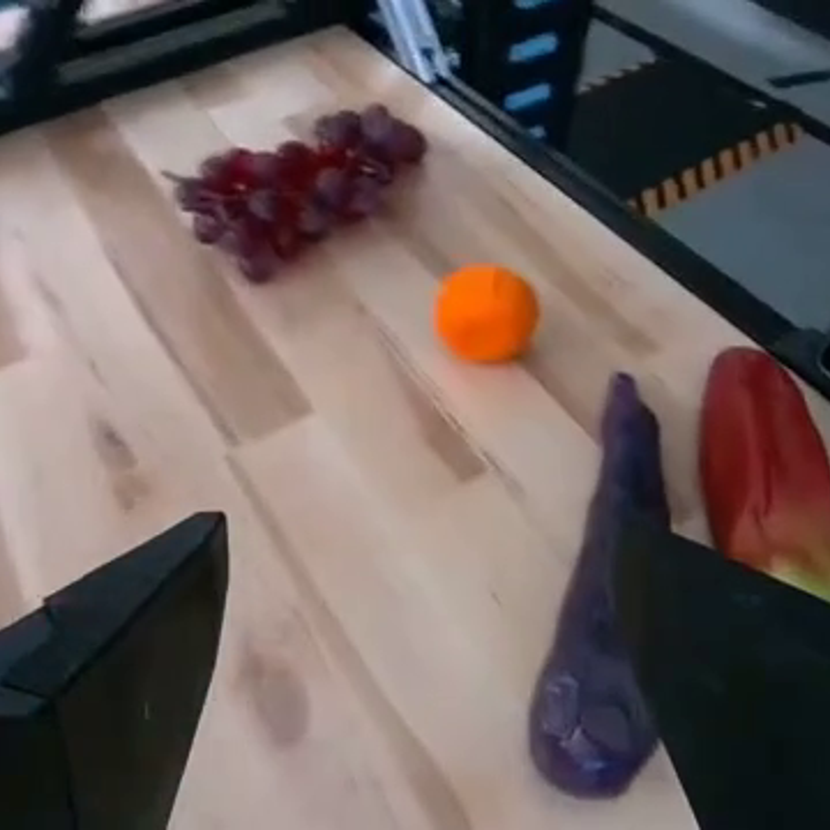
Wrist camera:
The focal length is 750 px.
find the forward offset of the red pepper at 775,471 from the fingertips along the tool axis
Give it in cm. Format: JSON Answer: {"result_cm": 13.5}
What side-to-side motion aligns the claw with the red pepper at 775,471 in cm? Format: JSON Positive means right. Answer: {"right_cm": 12.9}
